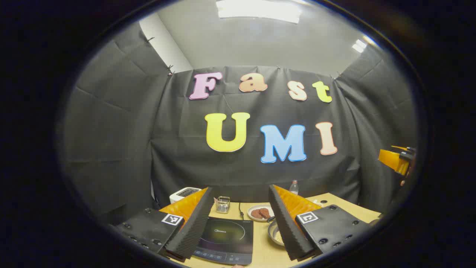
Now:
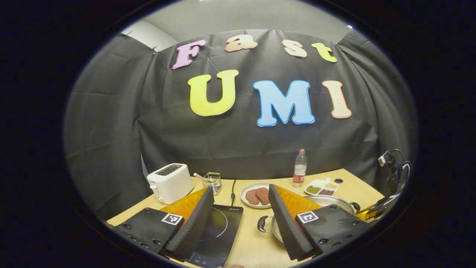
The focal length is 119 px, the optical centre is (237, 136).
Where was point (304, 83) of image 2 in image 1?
[300, 127]
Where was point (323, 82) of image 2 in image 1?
[316, 125]
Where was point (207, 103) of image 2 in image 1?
[222, 141]
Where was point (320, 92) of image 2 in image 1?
[312, 134]
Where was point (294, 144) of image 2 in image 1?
[288, 176]
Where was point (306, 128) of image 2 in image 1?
[299, 164]
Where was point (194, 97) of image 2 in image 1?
[210, 133]
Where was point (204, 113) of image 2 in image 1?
[219, 149]
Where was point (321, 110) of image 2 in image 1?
[312, 149]
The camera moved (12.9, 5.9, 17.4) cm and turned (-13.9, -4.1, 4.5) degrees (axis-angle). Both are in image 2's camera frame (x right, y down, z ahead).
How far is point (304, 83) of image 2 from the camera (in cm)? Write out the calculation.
Match in image 1: (300, 127)
Lens distortion: too large to triangulate
Estimated depth ≈ 61.1 cm
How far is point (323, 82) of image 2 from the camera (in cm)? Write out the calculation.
Match in image 1: (316, 125)
Lens distortion: too large to triangulate
Estimated depth ≈ 57.6 cm
